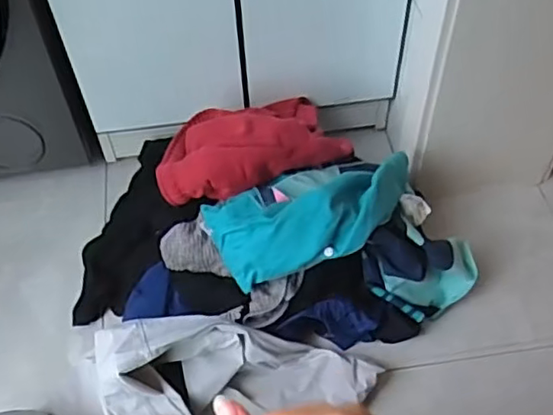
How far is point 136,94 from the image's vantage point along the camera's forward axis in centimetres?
119.0

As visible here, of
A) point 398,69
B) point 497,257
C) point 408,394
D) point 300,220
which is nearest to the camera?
point 300,220

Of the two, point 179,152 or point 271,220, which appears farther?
point 179,152

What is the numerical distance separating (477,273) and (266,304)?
340mm

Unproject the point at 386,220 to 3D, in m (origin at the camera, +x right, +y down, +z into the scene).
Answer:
(0.159, 0.020, 0.881)

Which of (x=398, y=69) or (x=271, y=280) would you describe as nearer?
(x=271, y=280)

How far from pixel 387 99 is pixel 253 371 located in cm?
60.4

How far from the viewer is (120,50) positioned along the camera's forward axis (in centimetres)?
115.9

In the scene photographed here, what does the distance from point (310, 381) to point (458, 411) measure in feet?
0.753

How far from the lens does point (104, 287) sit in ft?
3.321

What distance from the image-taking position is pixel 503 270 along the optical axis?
3.240ft

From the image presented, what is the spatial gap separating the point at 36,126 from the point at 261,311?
55.4 centimetres

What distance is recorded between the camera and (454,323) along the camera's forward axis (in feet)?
3.144

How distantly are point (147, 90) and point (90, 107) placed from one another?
0.114 meters

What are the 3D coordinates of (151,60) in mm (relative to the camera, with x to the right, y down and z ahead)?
(-231, -268, 1167)

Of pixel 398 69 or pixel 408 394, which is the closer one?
pixel 408 394

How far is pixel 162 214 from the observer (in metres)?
1.031

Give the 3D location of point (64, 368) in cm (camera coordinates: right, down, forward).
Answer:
(-32.5, 24.8, 92.6)

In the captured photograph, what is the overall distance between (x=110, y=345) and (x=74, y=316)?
0.198 m

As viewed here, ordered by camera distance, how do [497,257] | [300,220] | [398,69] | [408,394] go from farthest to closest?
1. [398,69]
2. [497,257]
3. [408,394]
4. [300,220]

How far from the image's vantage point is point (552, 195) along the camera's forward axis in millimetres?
1117

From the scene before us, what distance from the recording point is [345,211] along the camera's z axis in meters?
0.840

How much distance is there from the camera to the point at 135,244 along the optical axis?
1027 millimetres
